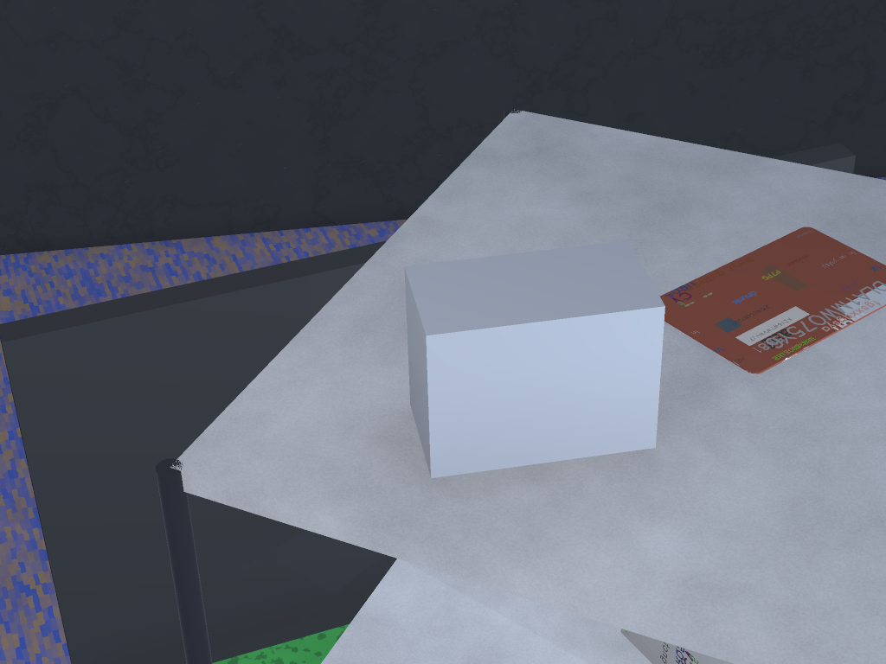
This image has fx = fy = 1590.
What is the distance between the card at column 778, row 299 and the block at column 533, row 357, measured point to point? The actual distance between the card at column 778, row 299 and the block at column 533, row 357 is close to 13.3 centimeters.
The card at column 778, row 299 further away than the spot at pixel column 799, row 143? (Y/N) N.
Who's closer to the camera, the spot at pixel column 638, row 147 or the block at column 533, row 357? Of the two, the spot at pixel column 638, row 147 and the block at column 533, row 357, the one nearest the camera is the block at column 533, row 357.
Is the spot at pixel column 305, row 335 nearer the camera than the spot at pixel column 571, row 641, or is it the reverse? Between the spot at pixel column 305, row 335 and the spot at pixel column 571, row 641, the one closer to the camera is the spot at pixel column 305, row 335.
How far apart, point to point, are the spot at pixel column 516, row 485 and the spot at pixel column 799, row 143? The distance from the spot at pixel column 516, row 485 to the spot at pixel column 799, row 143 is 295.6 centimeters.
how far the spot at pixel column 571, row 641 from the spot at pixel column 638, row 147 The spot at pixel column 638, row 147 lies at a distance from the spot at pixel column 571, row 641 of about 20.4 centimeters.
